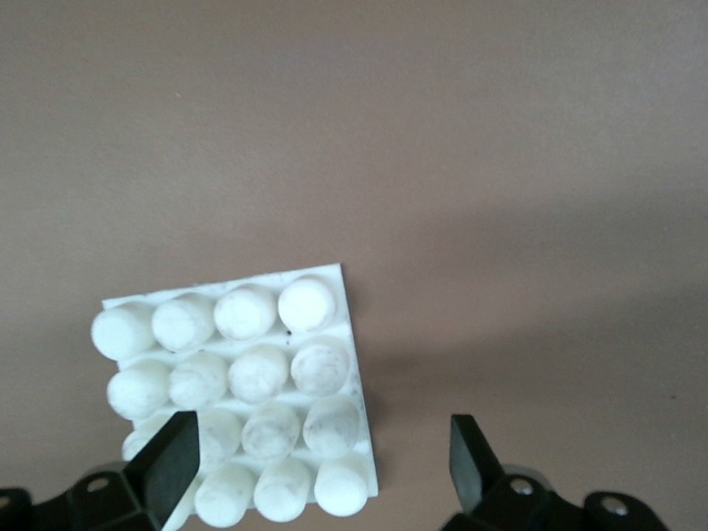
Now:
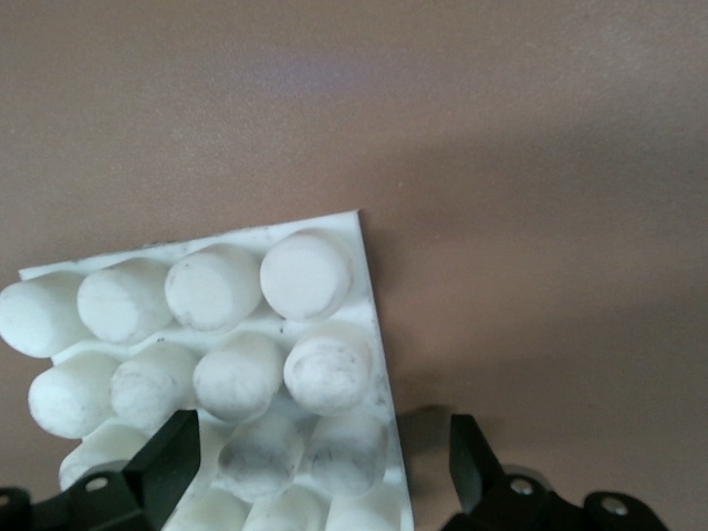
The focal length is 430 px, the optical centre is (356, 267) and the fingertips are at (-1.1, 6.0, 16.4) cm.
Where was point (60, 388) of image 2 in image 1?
[133, 382]
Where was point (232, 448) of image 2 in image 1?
[253, 423]
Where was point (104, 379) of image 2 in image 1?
[164, 376]
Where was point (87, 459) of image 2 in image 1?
[146, 435]
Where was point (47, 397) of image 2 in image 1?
[122, 389]
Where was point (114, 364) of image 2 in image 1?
[167, 367]
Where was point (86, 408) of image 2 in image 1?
[151, 396]
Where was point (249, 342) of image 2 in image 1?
[265, 350]
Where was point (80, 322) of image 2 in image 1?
[152, 336]
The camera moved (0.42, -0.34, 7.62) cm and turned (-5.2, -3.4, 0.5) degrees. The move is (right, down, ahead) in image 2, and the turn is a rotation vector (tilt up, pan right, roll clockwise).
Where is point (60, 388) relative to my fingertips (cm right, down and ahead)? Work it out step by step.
Same point in image 1: (133, 382)
Lens distortion: small
Corrected for the turn = (133, 382) rotated by (5.2, 3.4, -0.5) degrees = (169, 340)
Parallax in x = 169 - 60 = 109 px
Pixels from centre = 169 - 356 = -187 px
Depth = (focal length * move right - pixels from centre * move ahead) / parallax = (430 * 0.42 - (-187) * 7.62) / 109 = (180.6 - (-1424.94)) / 109 = 1605.54 / 109 = 14.7 cm
Right of the camera ≈ -10.3 cm
Down from the camera ≈ 4.2 cm
Offset = (right, down, depth) - fingertips = (-10.3, 4.2, 14.7) - (-1.1, 6.0, 16.4) = (-9.2, -1.8, -1.7) cm
If I closed now, would that point be between the fingertips? no
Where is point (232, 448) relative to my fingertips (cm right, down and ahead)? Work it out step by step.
Same point in image 1: (253, 423)
Lens distortion: small
Corrected for the turn = (253, 423) rotated by (5.2, 3.4, -0.5) degrees = (283, 379)
Parallax in y = 379 - 448 = -69 px
Pixels from centre = 379 - 267 = 112 px
Depth = (focal length * move down - pixels from centre * move ahead) / parallax = (430 * (-0.34) - 112 * 7.62) / (-69) = (-146.2 - 853.44) / (-69) = -999.64 / (-69) = 14.5 cm
Right of the camera = (x - centre x) * depth / focal length = (232 - 356) * 14.5 / 430 = -4.2 cm
Down from the camera = (y - centre y) * depth / focal length = (448 - 267) * 14.5 / 430 = 6.1 cm
Offset = (right, down, depth) - fingertips = (-4.2, 6.1, 14.5) - (-1.1, 6.0, 16.4) = (-3.1, 0.1, -1.9) cm
If I closed now, would that point be between the fingertips? maybe
